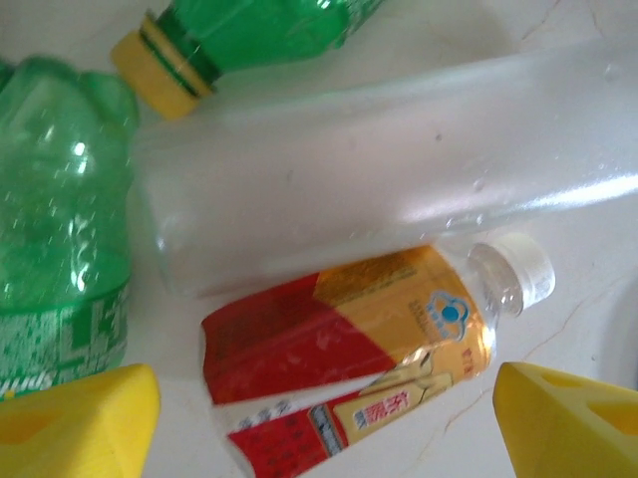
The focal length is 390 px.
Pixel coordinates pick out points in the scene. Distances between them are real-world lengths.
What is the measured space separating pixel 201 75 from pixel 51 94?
4.1 cm

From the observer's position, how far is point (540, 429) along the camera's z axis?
2.98 inches

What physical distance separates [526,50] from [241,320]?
170 mm

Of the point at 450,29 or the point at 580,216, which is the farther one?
the point at 580,216

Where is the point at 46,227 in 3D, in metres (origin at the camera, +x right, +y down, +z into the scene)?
(-0.077, -0.003, 0.109)

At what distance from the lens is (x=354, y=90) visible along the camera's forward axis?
0.164m

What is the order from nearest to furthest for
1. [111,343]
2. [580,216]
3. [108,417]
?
[108,417], [111,343], [580,216]

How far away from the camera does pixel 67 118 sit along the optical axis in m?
0.107

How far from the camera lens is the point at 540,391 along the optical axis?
0.248 feet

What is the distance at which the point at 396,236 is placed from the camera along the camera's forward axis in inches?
4.98

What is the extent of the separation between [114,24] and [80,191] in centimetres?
8.0

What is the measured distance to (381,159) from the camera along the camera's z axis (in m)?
0.119

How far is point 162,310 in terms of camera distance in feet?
0.557

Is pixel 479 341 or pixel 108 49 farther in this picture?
pixel 108 49

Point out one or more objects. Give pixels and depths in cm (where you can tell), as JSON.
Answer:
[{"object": "clear bottle", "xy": [399, 169]}, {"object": "red-orange labelled bottle", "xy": [349, 369], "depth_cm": 12.1}]

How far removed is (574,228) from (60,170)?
215 mm

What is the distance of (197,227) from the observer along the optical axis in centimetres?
11.2

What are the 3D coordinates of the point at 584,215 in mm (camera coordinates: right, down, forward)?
(131, -11, 191)
